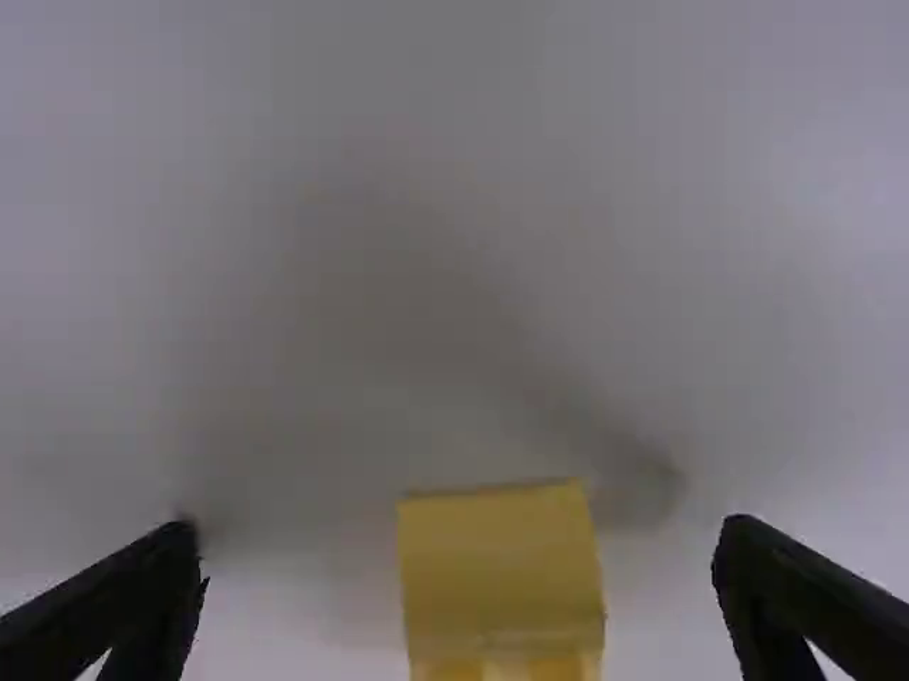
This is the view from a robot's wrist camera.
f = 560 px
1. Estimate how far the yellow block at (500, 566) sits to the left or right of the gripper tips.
It comes to 0.7 centimetres right.
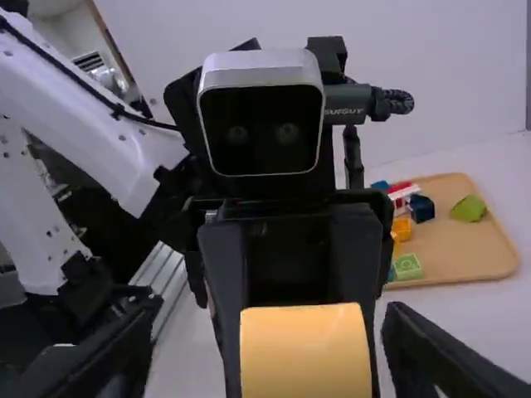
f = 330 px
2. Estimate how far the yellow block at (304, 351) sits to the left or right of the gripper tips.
It comes to 0.9 centimetres right.
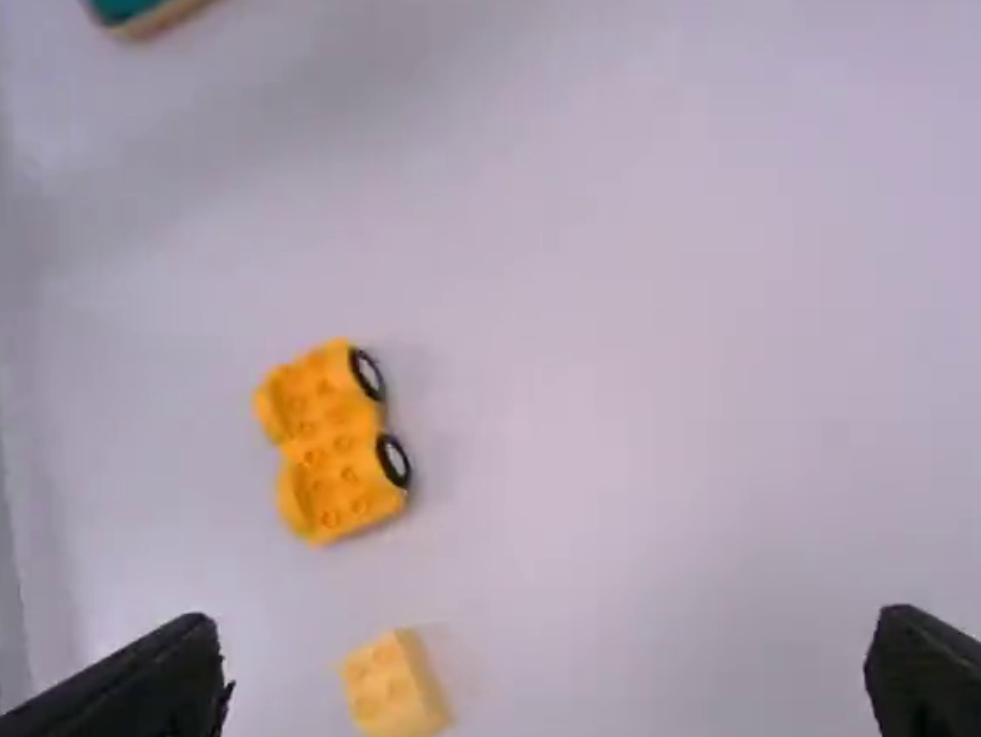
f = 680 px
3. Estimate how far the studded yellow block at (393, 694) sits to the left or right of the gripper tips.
It comes to 6.6 centimetres left.
